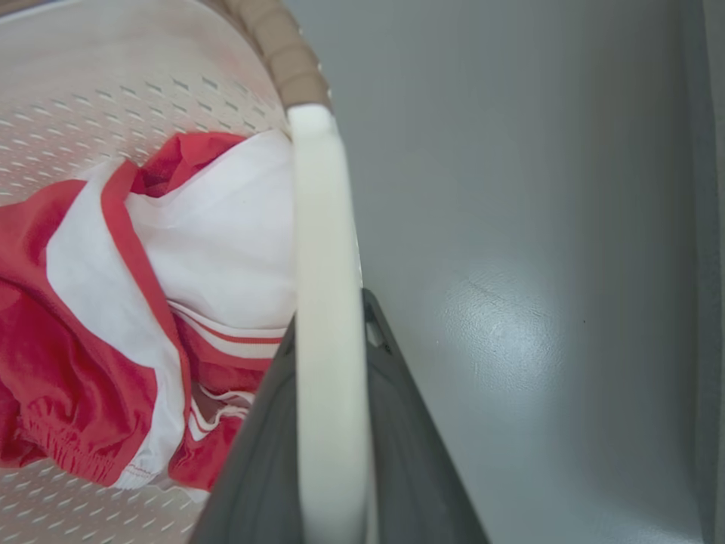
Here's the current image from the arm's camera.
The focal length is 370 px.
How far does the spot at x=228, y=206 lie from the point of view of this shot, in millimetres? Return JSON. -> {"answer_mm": 154}
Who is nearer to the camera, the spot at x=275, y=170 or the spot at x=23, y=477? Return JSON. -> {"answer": "spot at x=275, y=170"}
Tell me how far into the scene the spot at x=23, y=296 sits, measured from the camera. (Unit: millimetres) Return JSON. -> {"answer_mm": 161}
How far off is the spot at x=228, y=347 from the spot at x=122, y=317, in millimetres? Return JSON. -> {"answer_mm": 46}
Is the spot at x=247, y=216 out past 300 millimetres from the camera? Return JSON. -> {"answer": false}
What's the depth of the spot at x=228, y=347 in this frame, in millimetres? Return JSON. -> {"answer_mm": 158}
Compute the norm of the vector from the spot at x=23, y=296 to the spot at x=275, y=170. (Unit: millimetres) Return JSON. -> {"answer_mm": 140}
